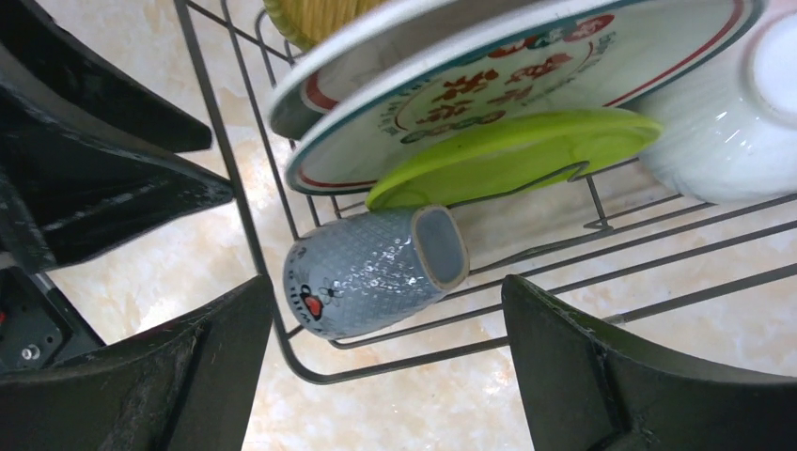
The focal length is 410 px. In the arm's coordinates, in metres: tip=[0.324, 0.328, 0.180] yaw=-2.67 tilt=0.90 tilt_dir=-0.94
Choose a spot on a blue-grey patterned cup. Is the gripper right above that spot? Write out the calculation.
Blue-grey patterned cup: at (377, 263)
Going straight down, the gripper lands at: (407, 272)
Offset right in the picture: about -0.016 m
Offset up in the picture: about 0.004 m
Picture right, in the arm's axes = (cos(yaw), sin(yaw)) = (cos(-2.67), sin(-2.67)) = (-0.891, -0.454)
Picture up, in the arm's axes = (-sin(yaw), cos(yaw)) = (0.454, -0.891)
Move = offset right * picture right + offset up * picture up = -0.016 * (-0.891, -0.454) + 0.004 * (0.454, -0.891) = (0.016, 0.004) m
Target = tip + move = (0.324, 0.328) + (0.016, 0.004) = (0.340, 0.332) m
Length of the move = sqrt(0.016^2 + 0.004^2) = 0.016 m
Lined up (within 0.02 m)? 0.016 < 0.02, so yes
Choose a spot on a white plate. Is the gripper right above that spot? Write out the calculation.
White plate: at (571, 54)
Going straight down, the gripper lands at: (407, 272)
Offset right in the picture: about 0.072 m
Offset up in the picture: about 0.098 m
Picture right, in the arm's axes = (cos(yaw), sin(yaw)) = (cos(-2.67), sin(-2.67)) = (-0.891, -0.454)
Picture up, in the arm's axes = (-sin(yaw), cos(yaw)) = (0.454, -0.891)
Move = offset right * picture right + offset up * picture up = 0.072 * (-0.891, -0.454) + 0.098 * (0.454, -0.891) = (-0.020, -0.120) m
Target = tip + move = (0.324, 0.328) + (-0.020, -0.120) = (0.304, 0.208) m
Length of the move = sqrt((-0.020)^2 + (-0.120)^2) = 0.122 m
Lined up (within 0.02 m)? 0.122 >= 0.02, so no
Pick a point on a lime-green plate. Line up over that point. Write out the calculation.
Lime-green plate: at (488, 163)
Going straight down, the gripper lands at: (407, 272)
Offset right in the picture: about 0.038 m
Offset up in the picture: about 0.055 m
Picture right, in the arm's axes = (cos(yaw), sin(yaw)) = (cos(-2.67), sin(-2.67)) = (-0.891, -0.454)
Picture up, in the arm's axes = (-sin(yaw), cos(yaw)) = (0.454, -0.891)
Move = offset right * picture right + offset up * picture up = 0.038 * (-0.891, -0.454) + 0.055 * (0.454, -0.891) = (-0.009, -0.066) m
Target = tip + move = (0.324, 0.328) + (-0.009, -0.066) = (0.315, 0.262) m
Length of the move = sqrt((-0.009)^2 + (-0.066)^2) = 0.067 m
Lined up before moving (within 0.02 m)? 0.067 >= 0.02, so no
